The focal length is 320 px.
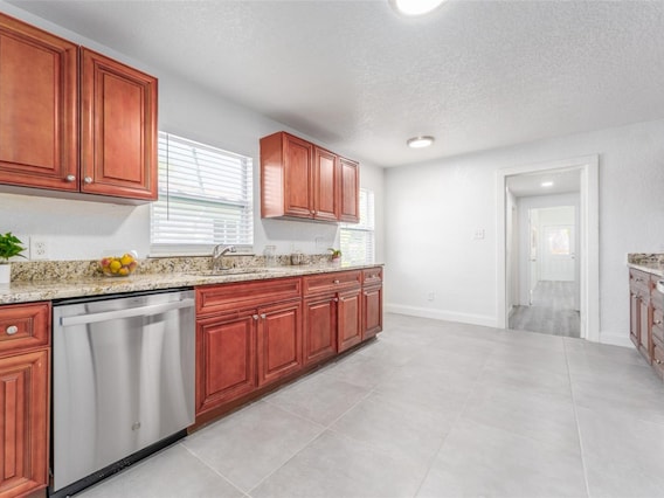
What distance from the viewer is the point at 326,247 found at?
4.11m

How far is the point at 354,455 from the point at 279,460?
15.4 inches

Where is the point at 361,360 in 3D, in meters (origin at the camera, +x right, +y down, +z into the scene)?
(0.29, 1.08, 3.06)

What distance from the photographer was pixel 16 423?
4.00 ft

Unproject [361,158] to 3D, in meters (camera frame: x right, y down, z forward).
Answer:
(0.44, -1.35, 4.73)

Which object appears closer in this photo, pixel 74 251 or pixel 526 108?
pixel 74 251

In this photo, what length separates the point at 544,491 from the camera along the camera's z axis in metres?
1.43

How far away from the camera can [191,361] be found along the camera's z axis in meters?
1.80

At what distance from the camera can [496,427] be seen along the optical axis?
193 centimetres

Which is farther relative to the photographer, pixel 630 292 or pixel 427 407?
pixel 630 292

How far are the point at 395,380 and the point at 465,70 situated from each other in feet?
8.15

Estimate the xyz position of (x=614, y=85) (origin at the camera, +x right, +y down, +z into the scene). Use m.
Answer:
(2.34, -1.35, 2.66)

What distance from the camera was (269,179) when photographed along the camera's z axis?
3079mm

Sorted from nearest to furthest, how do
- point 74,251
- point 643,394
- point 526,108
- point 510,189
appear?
point 74,251 < point 643,394 < point 526,108 < point 510,189

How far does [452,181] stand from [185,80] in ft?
12.0

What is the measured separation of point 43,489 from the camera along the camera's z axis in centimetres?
131

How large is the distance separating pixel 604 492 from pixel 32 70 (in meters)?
3.34

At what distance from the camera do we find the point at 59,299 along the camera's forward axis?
1334mm

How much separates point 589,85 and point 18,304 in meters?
3.98

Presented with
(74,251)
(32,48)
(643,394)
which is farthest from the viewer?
(643,394)

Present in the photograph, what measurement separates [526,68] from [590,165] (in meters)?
2.03

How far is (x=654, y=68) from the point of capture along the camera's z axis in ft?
7.86

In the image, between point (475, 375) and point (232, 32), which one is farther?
point (475, 375)
